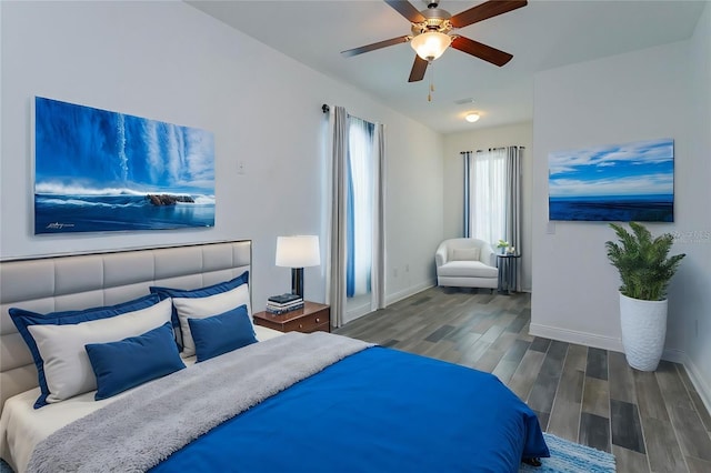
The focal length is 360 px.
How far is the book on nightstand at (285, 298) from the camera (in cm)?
309.0
